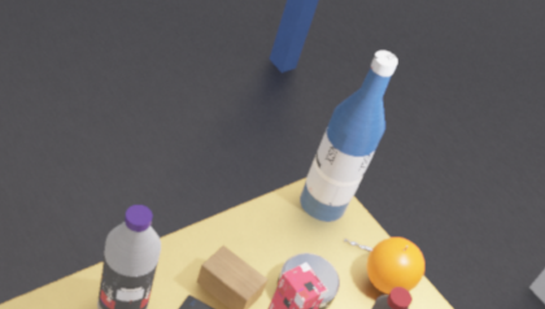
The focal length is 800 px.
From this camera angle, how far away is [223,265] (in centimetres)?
108.3

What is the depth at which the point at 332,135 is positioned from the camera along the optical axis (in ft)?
3.70

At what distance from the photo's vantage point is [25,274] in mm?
2027

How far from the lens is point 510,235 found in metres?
2.52

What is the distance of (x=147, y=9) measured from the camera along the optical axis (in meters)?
2.86
